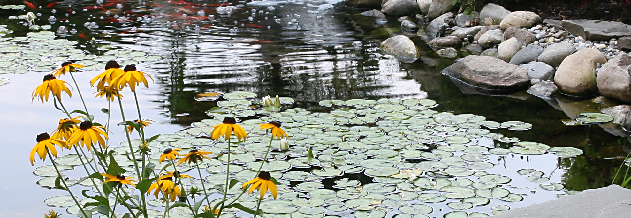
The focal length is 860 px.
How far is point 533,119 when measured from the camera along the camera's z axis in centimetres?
499

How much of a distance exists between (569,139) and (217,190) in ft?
6.60

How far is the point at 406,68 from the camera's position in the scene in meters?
6.26

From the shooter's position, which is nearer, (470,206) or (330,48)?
(470,206)

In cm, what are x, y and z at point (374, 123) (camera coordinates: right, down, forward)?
(33, 8, 484)

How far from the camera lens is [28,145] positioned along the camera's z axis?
4.70m

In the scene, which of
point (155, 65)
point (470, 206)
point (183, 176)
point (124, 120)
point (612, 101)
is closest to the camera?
point (124, 120)

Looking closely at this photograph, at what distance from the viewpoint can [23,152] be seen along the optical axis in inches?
181

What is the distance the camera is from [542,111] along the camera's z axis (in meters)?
5.17

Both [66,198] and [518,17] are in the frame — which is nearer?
[66,198]

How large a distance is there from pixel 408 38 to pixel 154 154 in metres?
3.33

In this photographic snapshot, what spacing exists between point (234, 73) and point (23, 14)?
3381 mm

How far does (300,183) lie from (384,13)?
180 inches

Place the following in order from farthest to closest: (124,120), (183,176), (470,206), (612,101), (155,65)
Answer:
(155,65) → (612,101) → (470,206) → (183,176) → (124,120)

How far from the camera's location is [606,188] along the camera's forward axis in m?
2.94

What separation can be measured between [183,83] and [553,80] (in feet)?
8.12

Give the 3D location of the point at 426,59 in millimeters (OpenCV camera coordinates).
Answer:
(853, -379, 6558)

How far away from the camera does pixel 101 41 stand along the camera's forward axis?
718cm

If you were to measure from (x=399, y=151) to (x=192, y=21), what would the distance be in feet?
13.6

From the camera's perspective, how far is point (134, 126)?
7.07ft

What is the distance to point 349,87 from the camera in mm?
5634

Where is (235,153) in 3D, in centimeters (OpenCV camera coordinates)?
(-40, 22, 433)

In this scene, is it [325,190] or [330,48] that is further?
[330,48]
